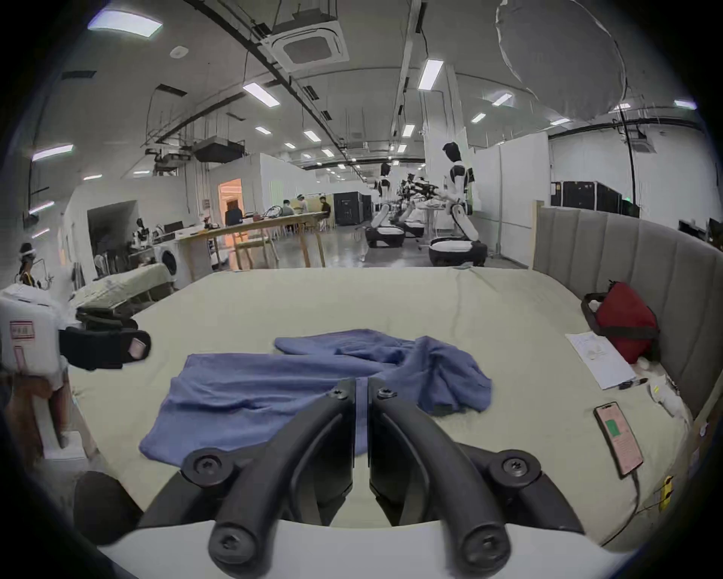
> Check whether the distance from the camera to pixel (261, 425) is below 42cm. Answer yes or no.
Yes.
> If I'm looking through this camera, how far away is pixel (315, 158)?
7.422m.
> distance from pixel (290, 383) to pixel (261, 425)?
0.093m.
